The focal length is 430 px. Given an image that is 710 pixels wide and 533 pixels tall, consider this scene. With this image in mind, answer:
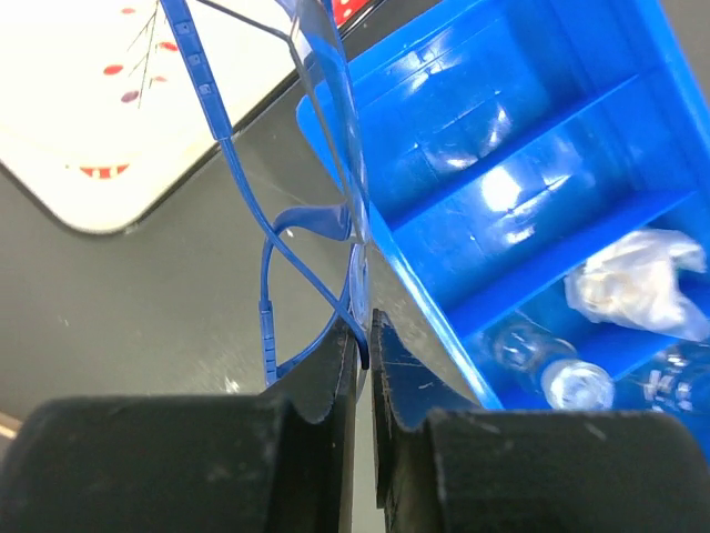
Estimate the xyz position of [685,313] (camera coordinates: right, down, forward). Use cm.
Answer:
(21.5, 3.1, 28.4)

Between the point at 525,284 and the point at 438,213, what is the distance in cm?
8.0

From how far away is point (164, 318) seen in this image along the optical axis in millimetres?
326

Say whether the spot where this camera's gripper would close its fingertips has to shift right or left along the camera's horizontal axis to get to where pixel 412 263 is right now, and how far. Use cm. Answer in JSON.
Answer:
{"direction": "right", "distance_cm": 3.8}

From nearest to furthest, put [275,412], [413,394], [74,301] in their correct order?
[275,412] → [413,394] → [74,301]

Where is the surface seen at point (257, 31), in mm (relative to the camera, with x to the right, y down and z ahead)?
(-70, -161, 294)

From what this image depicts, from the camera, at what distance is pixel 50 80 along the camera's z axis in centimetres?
28.6

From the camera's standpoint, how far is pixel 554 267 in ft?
0.980

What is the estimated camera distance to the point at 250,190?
0.308m

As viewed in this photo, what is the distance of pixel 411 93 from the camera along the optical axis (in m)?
0.308

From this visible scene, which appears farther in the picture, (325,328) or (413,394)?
(325,328)

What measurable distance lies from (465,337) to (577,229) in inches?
5.16

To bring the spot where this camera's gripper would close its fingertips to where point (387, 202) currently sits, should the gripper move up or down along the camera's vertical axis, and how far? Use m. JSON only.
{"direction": "up", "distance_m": 0.067}

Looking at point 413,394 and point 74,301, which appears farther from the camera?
point 74,301

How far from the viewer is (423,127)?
0.313m

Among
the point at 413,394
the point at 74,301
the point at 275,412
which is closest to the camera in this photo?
the point at 275,412

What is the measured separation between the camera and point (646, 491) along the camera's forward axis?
30 millimetres

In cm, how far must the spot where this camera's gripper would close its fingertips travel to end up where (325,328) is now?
18.4

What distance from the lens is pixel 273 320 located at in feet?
1.086

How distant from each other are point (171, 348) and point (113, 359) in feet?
0.148

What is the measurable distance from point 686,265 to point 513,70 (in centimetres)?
18.3

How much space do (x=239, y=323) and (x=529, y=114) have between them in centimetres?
26.6

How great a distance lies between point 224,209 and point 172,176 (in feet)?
0.136

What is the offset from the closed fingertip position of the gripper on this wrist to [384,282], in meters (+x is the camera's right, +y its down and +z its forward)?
(0.017, -0.007, 0.183)

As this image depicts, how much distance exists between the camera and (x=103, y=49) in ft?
0.937

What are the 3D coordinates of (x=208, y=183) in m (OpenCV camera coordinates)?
(-0.111, -0.060, 0.313)
